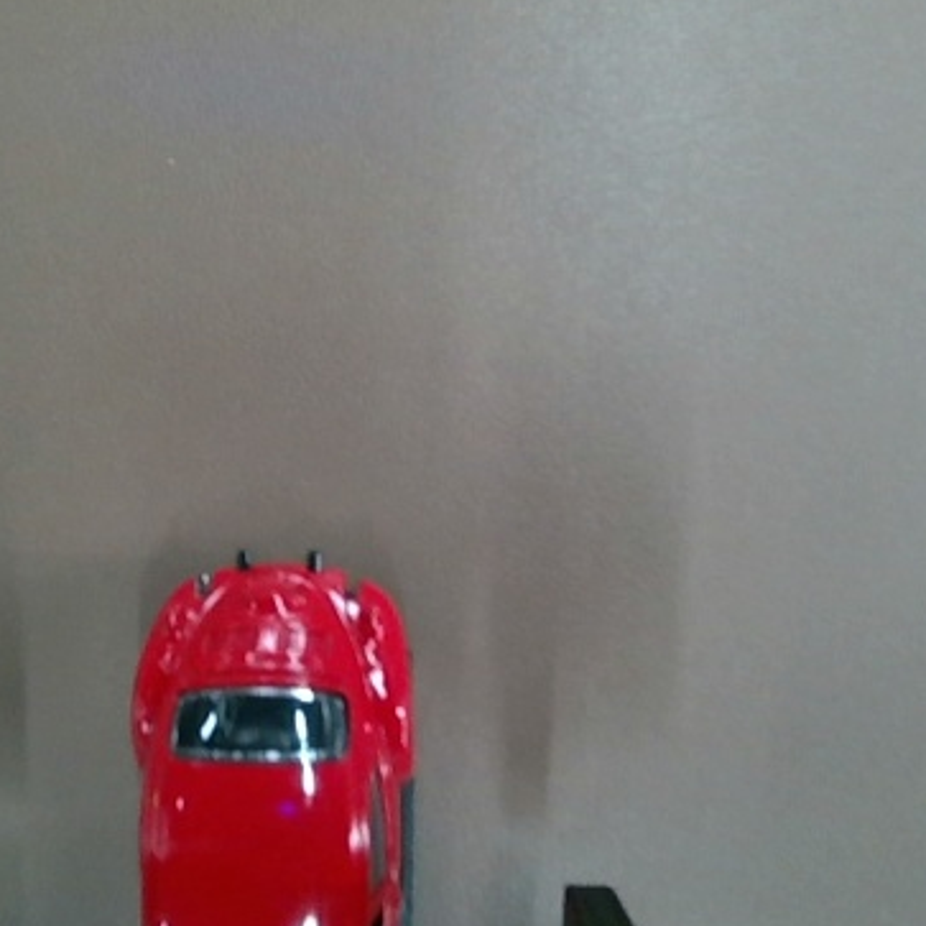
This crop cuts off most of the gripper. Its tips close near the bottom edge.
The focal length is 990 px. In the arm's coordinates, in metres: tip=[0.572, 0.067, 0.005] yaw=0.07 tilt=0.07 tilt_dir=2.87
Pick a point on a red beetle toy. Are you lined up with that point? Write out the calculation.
Red beetle toy: pixel (274, 850)
Where the gripper would land: (283, 906)
Gap right in the picture ≈ 0.003 m
Gap up in the picture ≈ 0.023 m
Picture right, in the arm's axes = (cos(yaw), sin(yaw)) = (cos(0.07), sin(0.07)) = (0.998, 0.070)
Picture up, in the arm's axes = (-sin(yaw), cos(yaw)) = (-0.070, 0.998)
Move = gap right · picture right + gap up · picture up = 0.003 · (0.998, 0.070) + 0.023 · (-0.070, 0.998) = (0.001, 0.023) m
Target = tip + move = (0.572, 0.067) + (0.001, 0.023) = (0.573, 0.090) m
Distance to move = √(0.001² + 0.023²) = 0.023 m
Lined up (within 0.02 m)? 0.023 ≥ 0.02, so no
